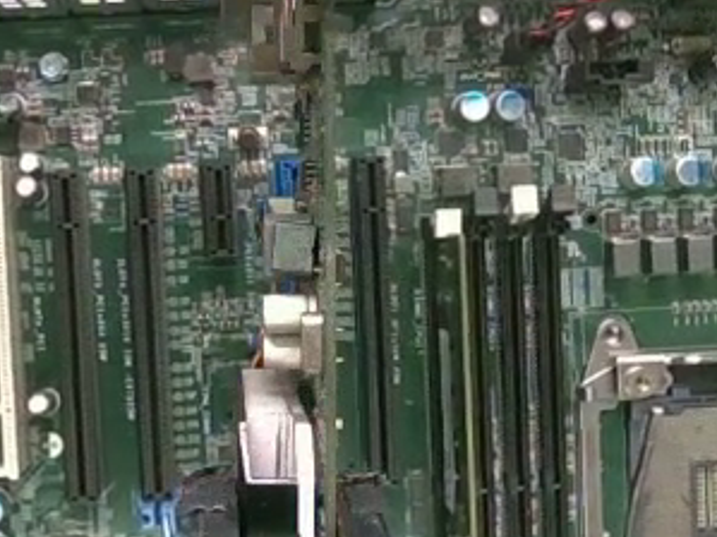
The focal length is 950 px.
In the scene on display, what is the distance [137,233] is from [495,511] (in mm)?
125

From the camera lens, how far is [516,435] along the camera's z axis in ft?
0.891

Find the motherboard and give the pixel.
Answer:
[161, 111]

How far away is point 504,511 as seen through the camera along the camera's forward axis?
273 mm

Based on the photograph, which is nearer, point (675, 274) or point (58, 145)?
point (58, 145)

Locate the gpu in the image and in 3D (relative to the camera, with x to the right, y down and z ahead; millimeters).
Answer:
(276,468), at (-13, 30, 144)

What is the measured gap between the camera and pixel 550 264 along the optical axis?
26.8cm

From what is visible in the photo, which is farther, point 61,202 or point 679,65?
point 679,65

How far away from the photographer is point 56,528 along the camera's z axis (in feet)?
0.837

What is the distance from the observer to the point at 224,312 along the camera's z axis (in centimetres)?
25.9

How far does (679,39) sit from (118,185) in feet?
0.526

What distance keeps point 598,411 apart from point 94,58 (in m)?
0.170

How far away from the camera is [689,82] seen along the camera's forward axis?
0.902ft

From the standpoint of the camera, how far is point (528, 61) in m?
0.264

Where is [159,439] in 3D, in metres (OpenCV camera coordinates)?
(-0.055, 0.047, 0.256)

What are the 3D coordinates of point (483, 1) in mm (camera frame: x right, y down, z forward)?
(34, -74, 264)

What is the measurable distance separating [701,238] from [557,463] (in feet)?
0.240

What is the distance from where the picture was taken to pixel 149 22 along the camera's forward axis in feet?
0.826
